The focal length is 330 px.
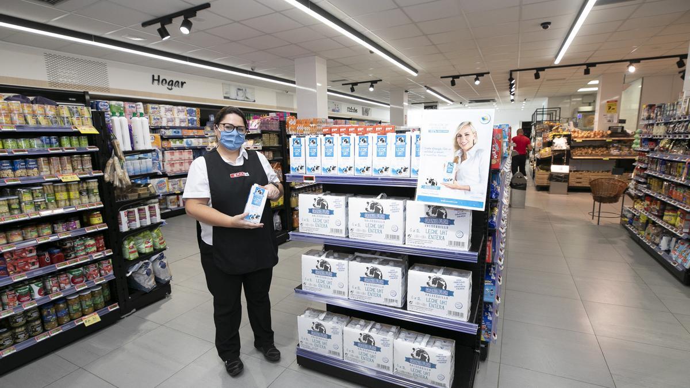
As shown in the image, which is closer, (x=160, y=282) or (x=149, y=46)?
(x=160, y=282)

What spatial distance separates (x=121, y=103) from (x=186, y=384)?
6896 mm

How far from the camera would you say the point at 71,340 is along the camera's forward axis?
306 cm

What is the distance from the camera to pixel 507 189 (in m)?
4.19

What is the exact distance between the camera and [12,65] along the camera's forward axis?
19.3 ft

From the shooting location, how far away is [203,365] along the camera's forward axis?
8.94ft

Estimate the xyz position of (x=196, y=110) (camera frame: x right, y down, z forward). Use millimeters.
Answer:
(-3947, -2229, 8867)

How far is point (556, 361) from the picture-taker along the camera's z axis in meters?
2.65

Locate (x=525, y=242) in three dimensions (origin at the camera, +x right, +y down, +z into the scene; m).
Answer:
(3.02, 0.81, 5.59)

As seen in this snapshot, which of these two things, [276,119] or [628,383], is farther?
[276,119]

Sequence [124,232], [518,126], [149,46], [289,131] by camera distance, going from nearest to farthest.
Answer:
[124,232] < [289,131] < [149,46] < [518,126]

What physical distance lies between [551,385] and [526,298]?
142 cm

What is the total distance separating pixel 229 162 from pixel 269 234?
0.62 meters

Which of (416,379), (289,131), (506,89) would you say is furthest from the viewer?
(506,89)

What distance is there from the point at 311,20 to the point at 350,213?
430cm

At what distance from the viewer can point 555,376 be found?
2.49 m

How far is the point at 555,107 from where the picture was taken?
19.9 meters

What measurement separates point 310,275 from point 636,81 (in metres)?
16.1

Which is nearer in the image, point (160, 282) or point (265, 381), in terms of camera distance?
point (265, 381)

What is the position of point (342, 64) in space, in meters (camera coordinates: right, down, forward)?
(-0.05, -3.40, 8.74)

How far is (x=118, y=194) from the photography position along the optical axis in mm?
3471

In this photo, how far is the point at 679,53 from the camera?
860 centimetres

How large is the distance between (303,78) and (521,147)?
6869mm
